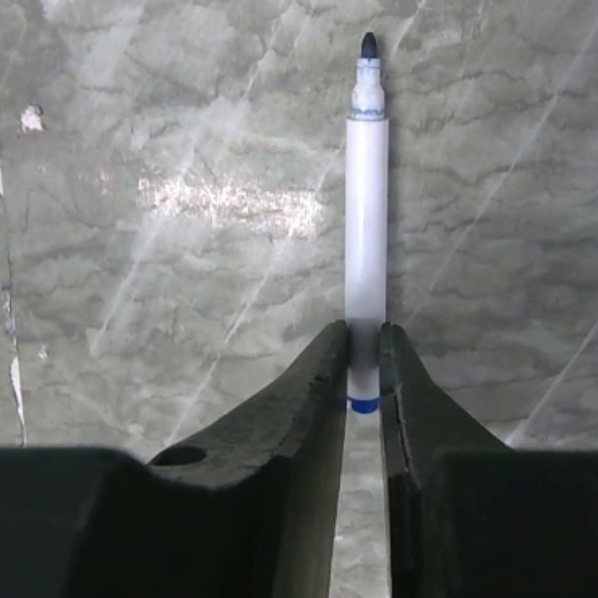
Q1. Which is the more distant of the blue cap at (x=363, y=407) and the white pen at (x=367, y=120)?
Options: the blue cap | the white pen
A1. the blue cap

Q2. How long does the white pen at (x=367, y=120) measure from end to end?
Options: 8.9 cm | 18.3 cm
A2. 8.9 cm

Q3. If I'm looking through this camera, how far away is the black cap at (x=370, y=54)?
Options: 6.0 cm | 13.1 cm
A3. 13.1 cm

